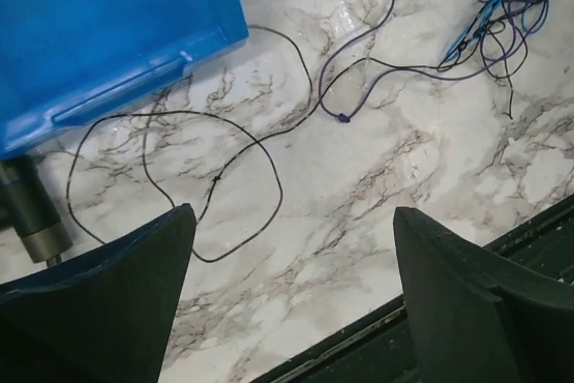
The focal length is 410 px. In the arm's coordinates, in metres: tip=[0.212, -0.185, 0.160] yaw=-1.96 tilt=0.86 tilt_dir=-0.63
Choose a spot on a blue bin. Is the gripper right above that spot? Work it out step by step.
Blue bin: pixel (102, 3)
Going straight down, the gripper lands at: (251, 182)
Error right in the image ≈ -0.093 m
Error up in the image ≈ 0.117 m
Image right, in the arm's axes = (cos(yaw), sin(yaw)) = (cos(-1.96), sin(-1.96)) = (-0.379, -0.925)
Image up, in the arm's axes = (-sin(yaw), cos(yaw)) = (0.925, -0.379)
Move = error right · image right + error up · image up = -0.093 · (-0.379, -0.925) + 0.117 · (0.925, -0.379) = (0.143, 0.042) m
Target = tip + move = (0.212, -0.185) + (0.143, 0.042) = (0.355, -0.143) m
Distance to move = √(0.143² + 0.042²) = 0.149 m
Lined up (within 0.02 m)? 0.149 ≥ 0.02, so no
